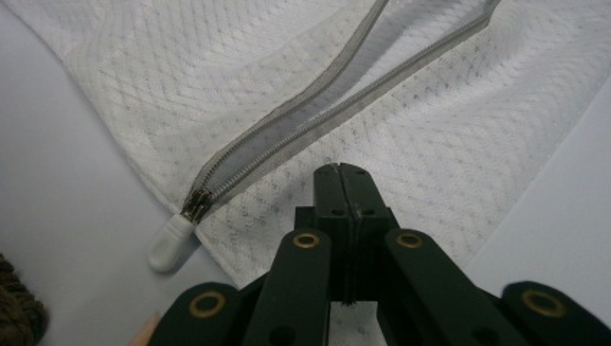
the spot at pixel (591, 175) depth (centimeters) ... 13
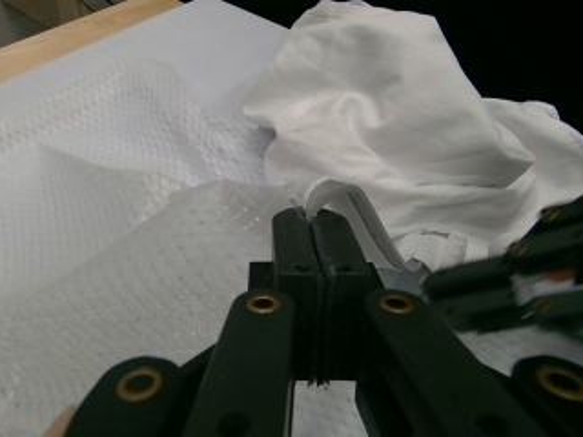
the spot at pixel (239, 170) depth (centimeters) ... 27
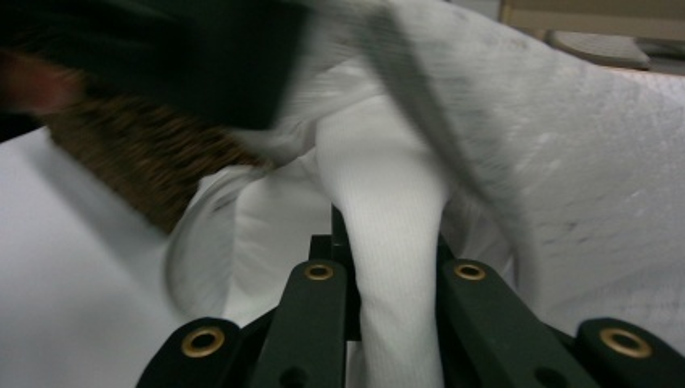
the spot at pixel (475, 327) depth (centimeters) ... 6
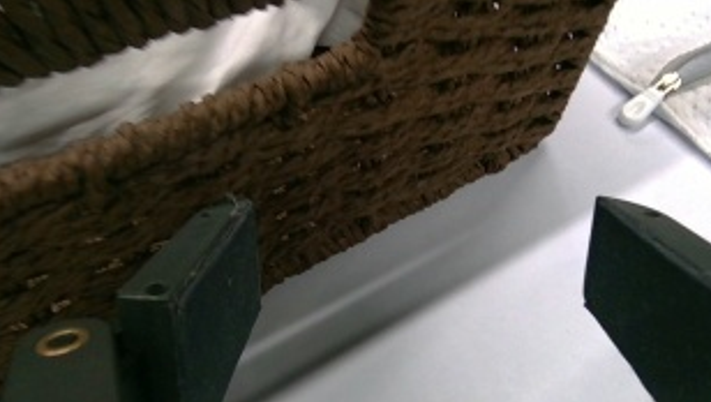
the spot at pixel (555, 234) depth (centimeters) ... 17
